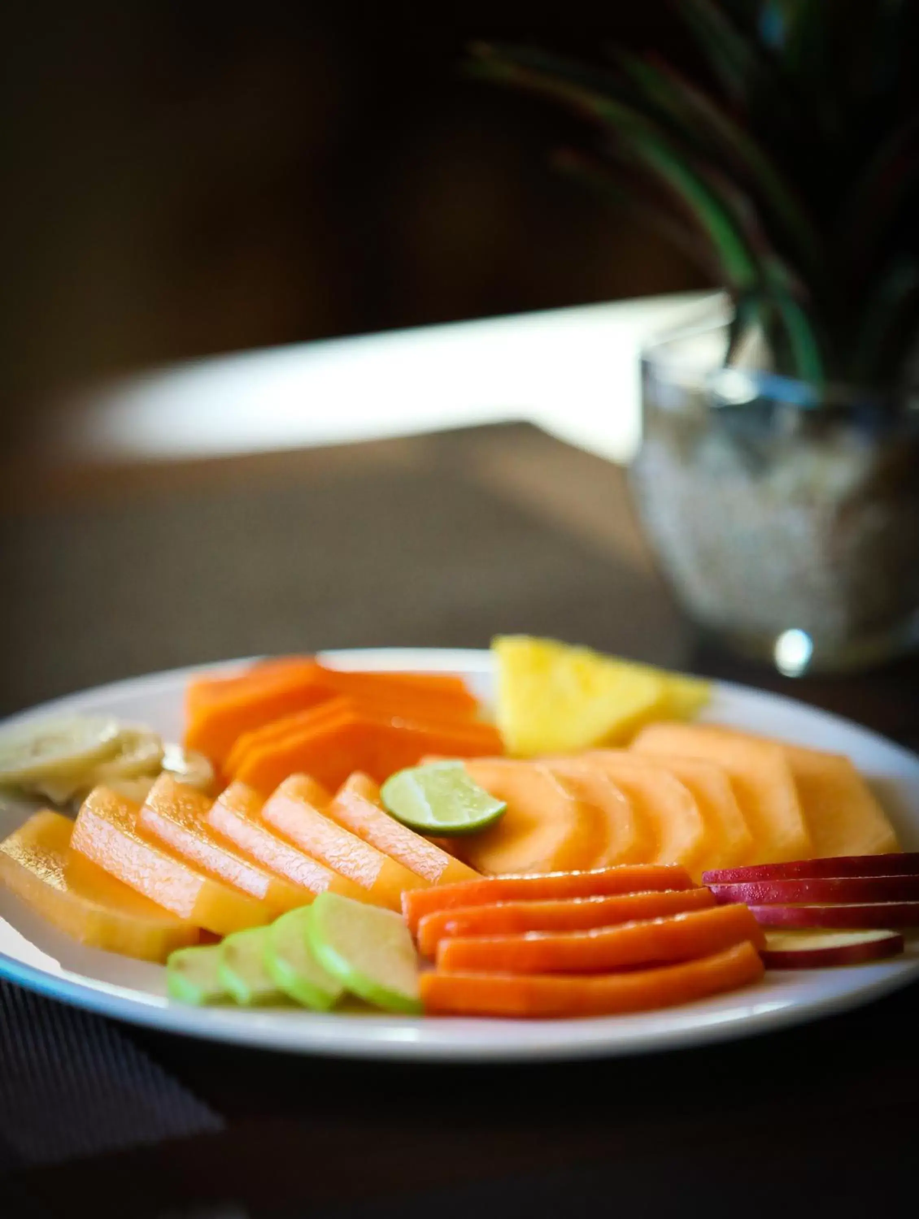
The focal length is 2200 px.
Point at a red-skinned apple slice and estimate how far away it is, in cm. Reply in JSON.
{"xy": [822, 868], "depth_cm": 63.7}
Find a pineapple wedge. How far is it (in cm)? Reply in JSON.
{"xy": [580, 696], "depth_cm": 79.7}
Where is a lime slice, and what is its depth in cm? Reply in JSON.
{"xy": [439, 800], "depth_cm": 68.2}
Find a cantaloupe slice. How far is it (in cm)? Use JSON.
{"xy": [835, 802], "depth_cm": 69.8}
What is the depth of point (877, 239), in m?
0.859
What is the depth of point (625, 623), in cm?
95.6
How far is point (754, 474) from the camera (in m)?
0.851
